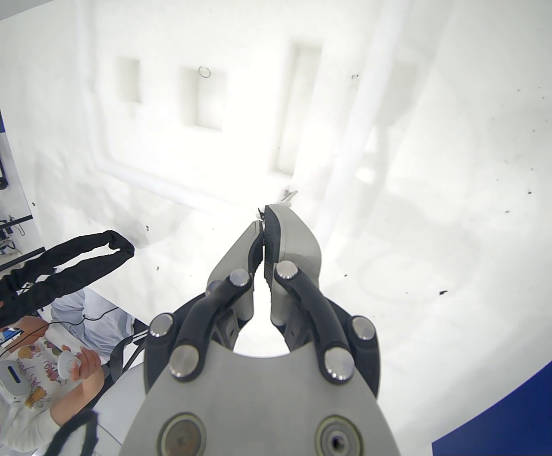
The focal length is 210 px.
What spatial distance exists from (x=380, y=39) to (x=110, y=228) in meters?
0.471

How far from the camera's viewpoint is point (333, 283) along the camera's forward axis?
0.775 feet

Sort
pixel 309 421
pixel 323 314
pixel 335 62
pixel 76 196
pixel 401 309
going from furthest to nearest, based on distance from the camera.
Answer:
1. pixel 76 196
2. pixel 401 309
3. pixel 335 62
4. pixel 323 314
5. pixel 309 421

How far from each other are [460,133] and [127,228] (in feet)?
1.502

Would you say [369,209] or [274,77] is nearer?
[274,77]

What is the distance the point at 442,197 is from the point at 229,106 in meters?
0.195

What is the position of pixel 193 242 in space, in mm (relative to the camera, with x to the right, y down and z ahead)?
(-115, 37, 303)

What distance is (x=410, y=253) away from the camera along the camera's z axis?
0.625 ft

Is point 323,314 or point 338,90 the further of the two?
point 338,90

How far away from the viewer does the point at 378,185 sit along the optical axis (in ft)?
0.590

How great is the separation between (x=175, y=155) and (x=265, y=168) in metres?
0.102

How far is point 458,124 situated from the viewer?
14.3 cm

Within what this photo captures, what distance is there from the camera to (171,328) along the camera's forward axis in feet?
0.227

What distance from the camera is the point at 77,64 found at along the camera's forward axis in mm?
258

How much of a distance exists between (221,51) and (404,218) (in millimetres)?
209

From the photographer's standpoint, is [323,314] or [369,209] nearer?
[323,314]

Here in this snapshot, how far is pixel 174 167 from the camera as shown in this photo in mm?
219

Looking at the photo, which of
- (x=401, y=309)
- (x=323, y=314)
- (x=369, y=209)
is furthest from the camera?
(x=401, y=309)

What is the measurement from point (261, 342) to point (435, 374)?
241mm

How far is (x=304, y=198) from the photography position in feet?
0.576

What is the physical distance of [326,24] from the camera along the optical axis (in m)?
0.127

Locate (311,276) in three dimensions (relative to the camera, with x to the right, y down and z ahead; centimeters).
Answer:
(1.8, 2.7, 9.5)

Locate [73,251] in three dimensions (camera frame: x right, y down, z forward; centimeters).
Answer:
(-29.2, 5.0, 28.8)
